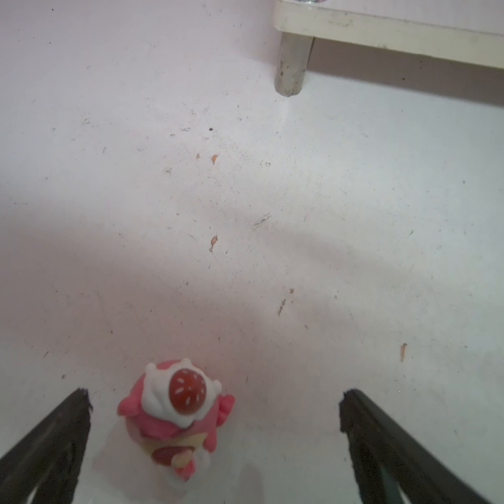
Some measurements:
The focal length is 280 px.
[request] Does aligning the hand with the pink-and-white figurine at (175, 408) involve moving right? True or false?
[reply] False.
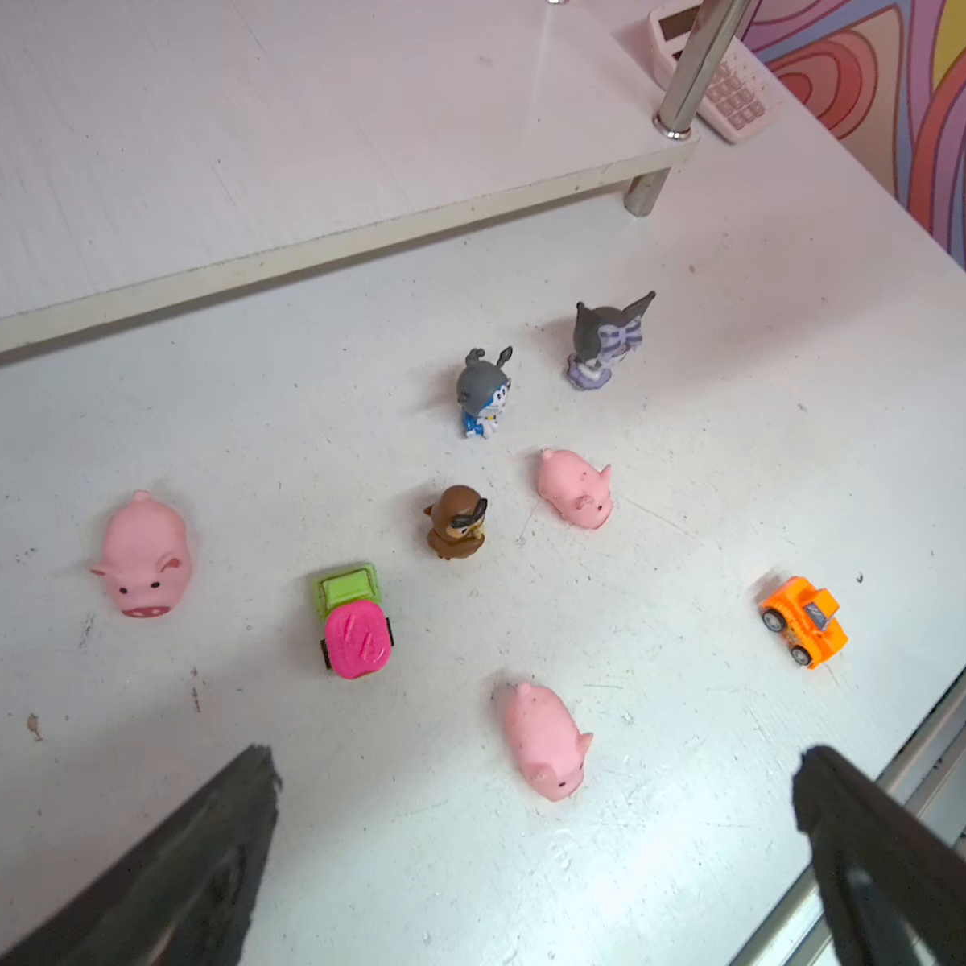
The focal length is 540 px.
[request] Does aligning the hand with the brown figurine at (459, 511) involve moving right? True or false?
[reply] False.
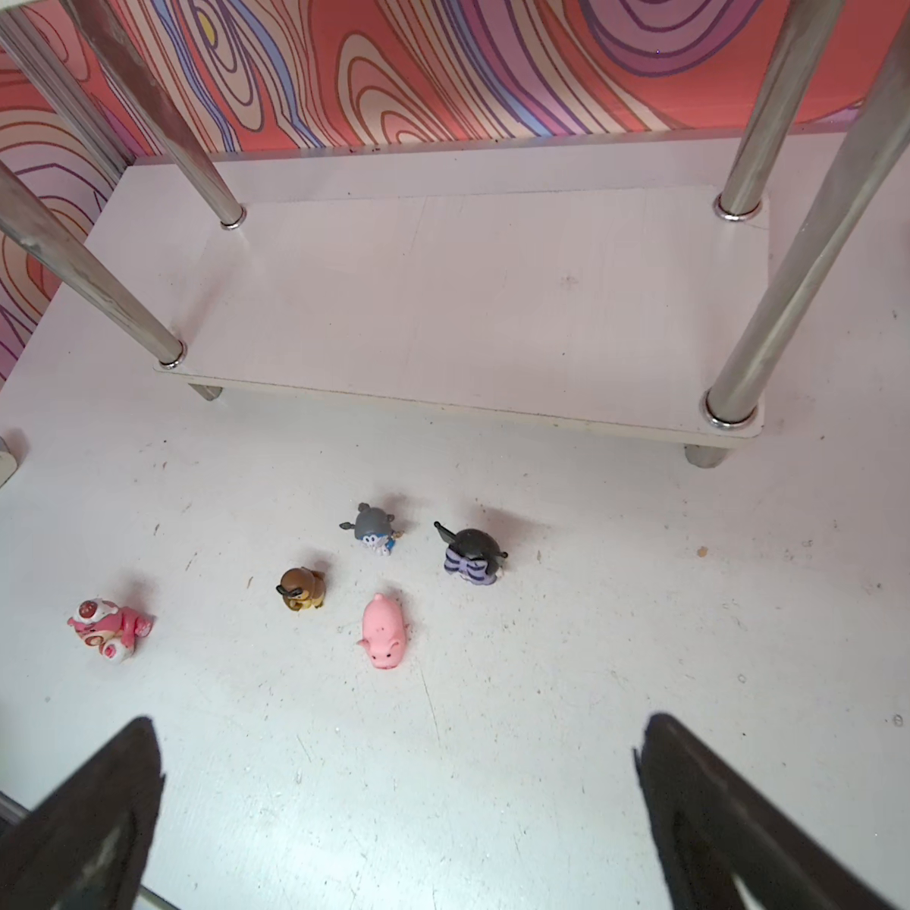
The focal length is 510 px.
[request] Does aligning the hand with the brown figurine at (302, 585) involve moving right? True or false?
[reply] False.
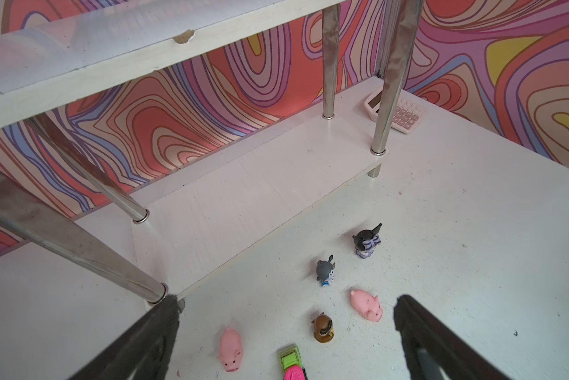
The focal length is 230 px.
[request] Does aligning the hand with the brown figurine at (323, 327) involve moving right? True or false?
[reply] True.
